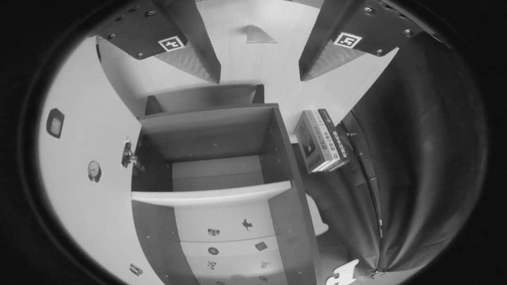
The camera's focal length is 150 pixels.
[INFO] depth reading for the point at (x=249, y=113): 370 millimetres.
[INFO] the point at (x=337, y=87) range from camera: 481 millimetres.
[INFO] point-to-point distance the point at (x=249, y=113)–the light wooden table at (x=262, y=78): 150 millimetres.
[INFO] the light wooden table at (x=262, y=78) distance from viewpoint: 418 millimetres.
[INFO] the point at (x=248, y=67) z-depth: 370 millimetres.
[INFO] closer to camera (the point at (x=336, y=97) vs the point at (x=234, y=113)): The point at (x=234, y=113).
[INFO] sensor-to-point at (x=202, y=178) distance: 556 millimetres.
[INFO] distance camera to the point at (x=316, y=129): 547 millimetres.
